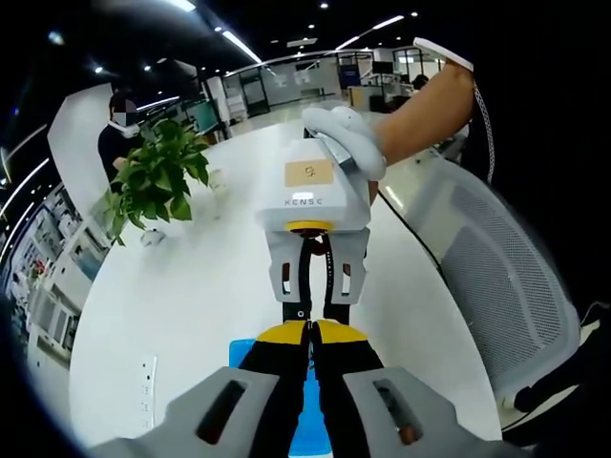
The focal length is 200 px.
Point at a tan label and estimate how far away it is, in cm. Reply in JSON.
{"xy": [304, 172], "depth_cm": 10.2}
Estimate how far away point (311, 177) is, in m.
0.100
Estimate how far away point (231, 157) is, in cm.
100.8
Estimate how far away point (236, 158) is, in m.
0.971
